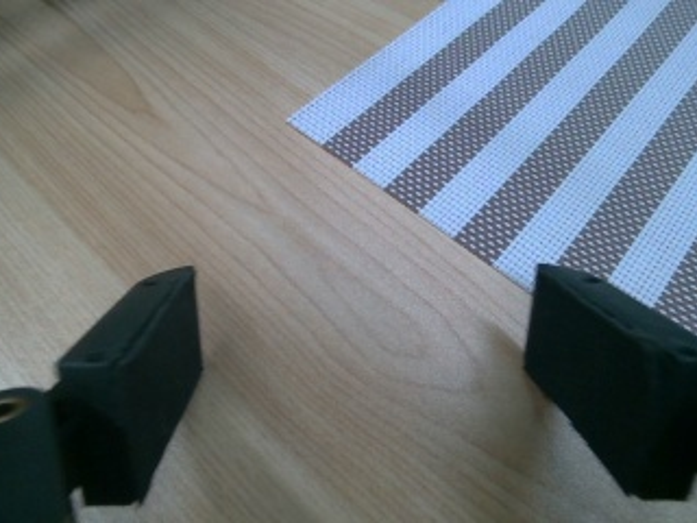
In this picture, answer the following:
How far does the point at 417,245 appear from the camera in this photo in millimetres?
119

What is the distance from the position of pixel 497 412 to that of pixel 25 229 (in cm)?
12.1

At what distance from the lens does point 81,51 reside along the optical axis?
0.492 ft

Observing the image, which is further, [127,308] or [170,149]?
[170,149]

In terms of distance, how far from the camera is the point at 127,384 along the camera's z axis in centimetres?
5.9

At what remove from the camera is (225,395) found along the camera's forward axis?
0.098 metres

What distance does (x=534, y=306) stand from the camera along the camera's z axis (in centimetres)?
8.7

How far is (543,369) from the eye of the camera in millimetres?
92

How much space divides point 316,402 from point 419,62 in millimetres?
112

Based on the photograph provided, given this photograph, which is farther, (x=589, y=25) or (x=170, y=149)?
(x=589, y=25)

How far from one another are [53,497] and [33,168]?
111 millimetres

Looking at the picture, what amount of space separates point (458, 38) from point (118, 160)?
11.5 centimetres

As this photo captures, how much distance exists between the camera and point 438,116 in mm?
141

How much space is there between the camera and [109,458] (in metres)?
0.060

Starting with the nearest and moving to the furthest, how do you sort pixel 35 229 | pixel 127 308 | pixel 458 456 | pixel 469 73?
1. pixel 127 308
2. pixel 458 456
3. pixel 35 229
4. pixel 469 73

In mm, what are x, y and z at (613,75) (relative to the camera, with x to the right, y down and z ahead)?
(83, -59, 153)

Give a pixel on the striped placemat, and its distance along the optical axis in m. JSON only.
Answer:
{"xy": [602, 140], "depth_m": 0.139}

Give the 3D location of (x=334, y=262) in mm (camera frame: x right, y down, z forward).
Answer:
(-4, 0, 115)
